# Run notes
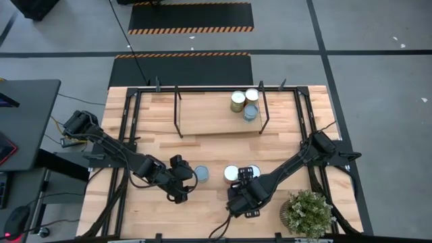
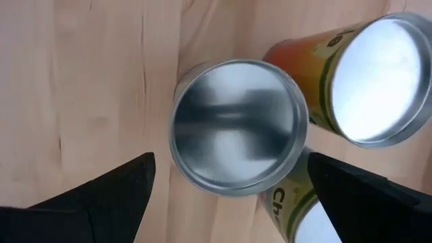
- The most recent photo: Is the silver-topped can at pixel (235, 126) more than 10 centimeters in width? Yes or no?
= No
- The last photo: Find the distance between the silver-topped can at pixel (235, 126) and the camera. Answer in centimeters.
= 10.3
